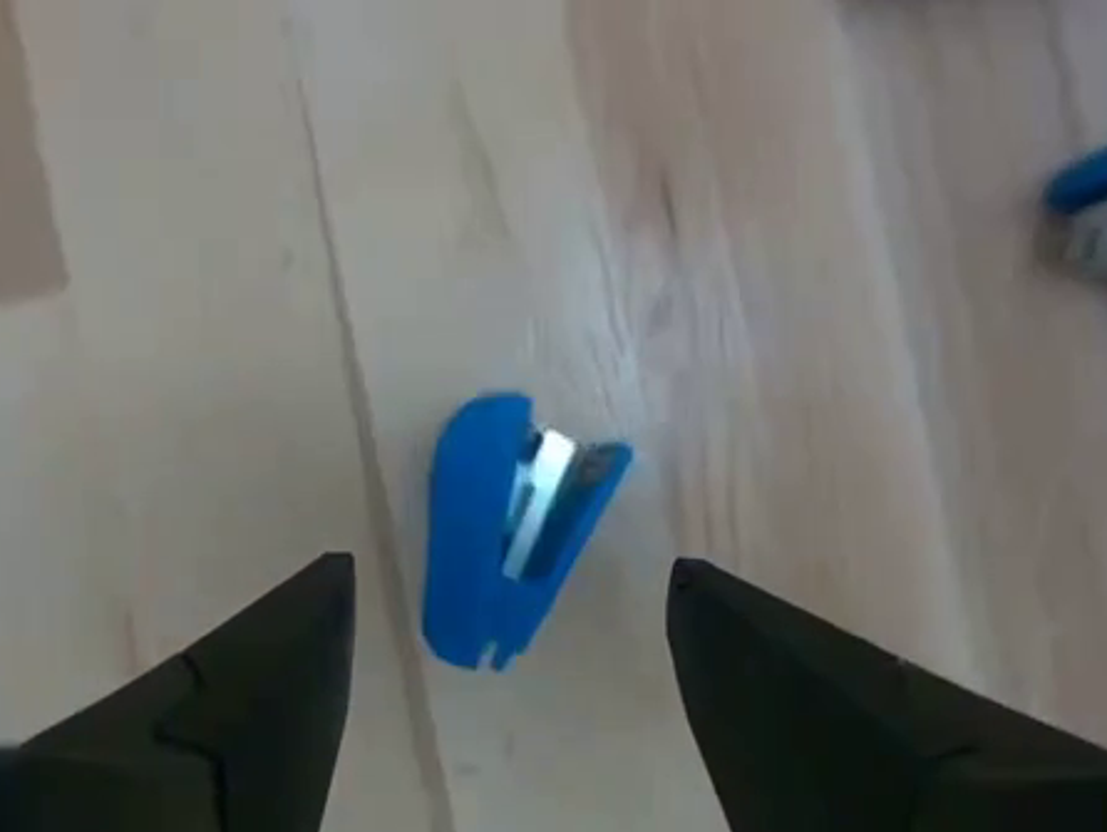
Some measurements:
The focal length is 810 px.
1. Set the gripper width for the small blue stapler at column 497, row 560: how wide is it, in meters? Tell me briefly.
Something like 0.023m.
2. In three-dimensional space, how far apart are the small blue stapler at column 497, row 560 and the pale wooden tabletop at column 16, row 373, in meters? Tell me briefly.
Approximately 0.084m.
